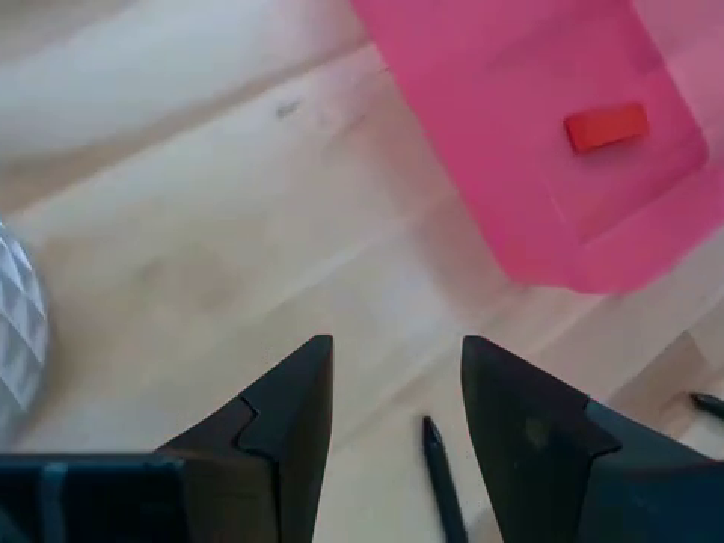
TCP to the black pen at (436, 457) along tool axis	8.7 centimeters
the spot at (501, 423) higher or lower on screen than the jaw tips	lower
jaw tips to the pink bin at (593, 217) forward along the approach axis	16.3 centimeters
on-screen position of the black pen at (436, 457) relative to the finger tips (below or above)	below
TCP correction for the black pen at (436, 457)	2.5 centimeters to the right, then 10.0 centimeters down
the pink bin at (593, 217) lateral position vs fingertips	11.6 centimeters to the right
